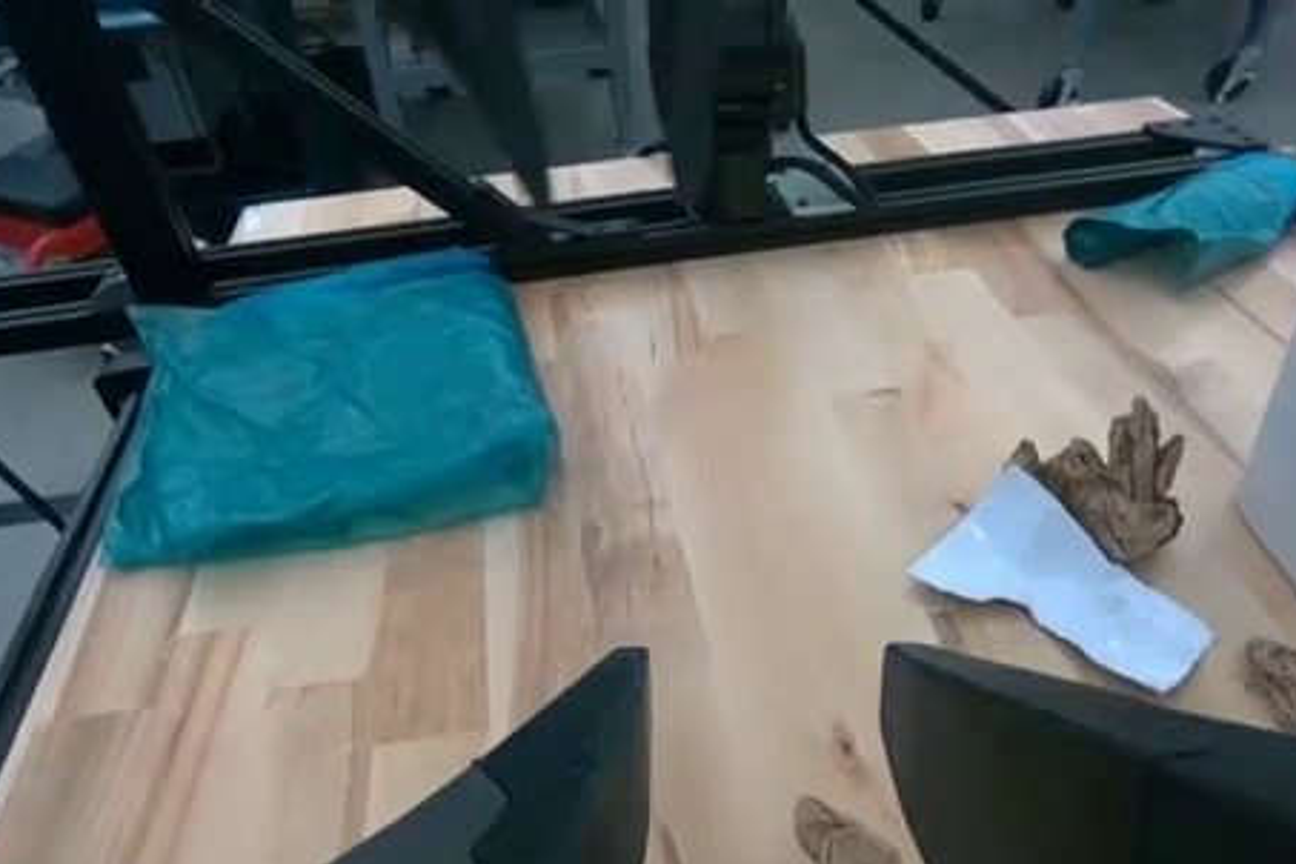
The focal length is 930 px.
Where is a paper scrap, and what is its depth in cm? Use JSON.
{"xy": [1019, 556], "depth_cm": 38.0}
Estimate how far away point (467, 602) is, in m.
0.396
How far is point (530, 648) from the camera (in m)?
0.375
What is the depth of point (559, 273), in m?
0.606
